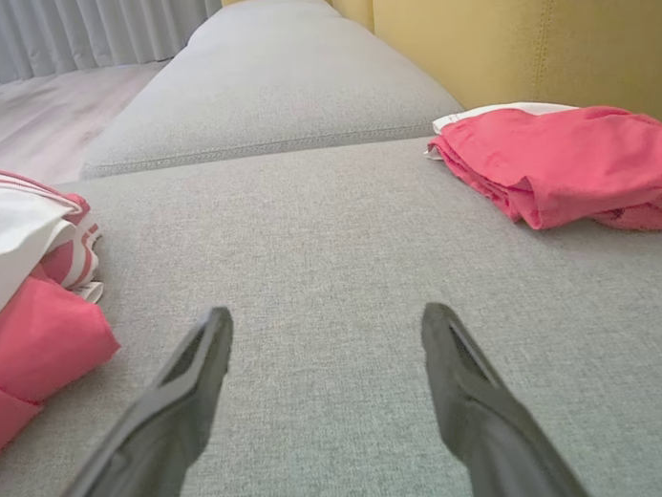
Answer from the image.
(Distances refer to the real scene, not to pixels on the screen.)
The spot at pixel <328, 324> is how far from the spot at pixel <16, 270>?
13.9 cm
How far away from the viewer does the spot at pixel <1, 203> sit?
21.9 cm
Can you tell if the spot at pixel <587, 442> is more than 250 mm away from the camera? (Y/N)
N
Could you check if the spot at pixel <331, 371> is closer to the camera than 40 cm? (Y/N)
Y
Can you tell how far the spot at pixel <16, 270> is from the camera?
19.5 cm
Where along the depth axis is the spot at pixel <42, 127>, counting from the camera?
218.6 cm
